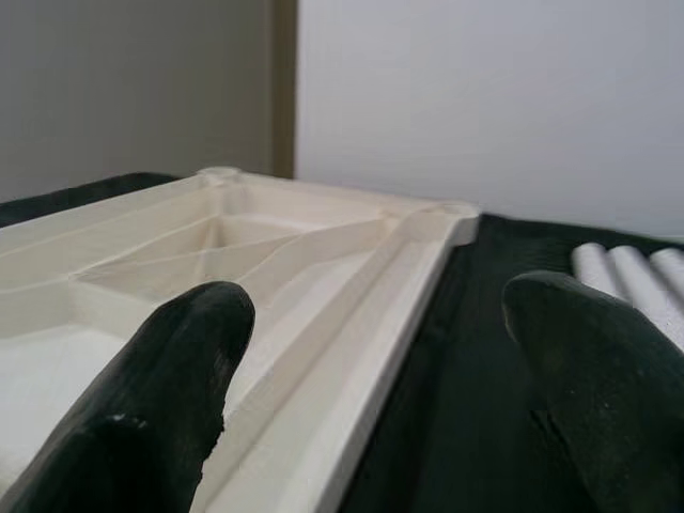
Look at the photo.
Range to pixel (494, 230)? 511 mm
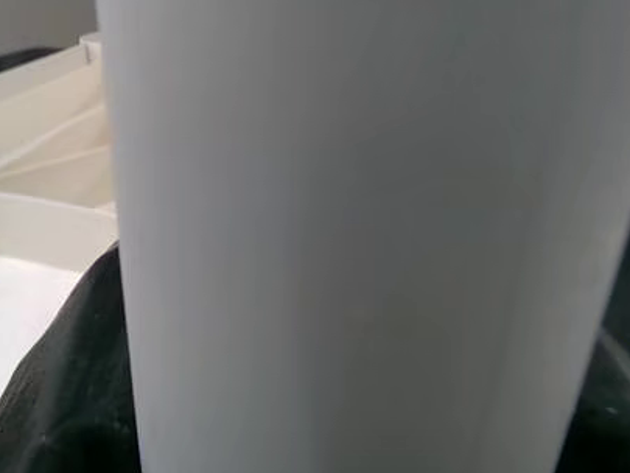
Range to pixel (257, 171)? 49 mm
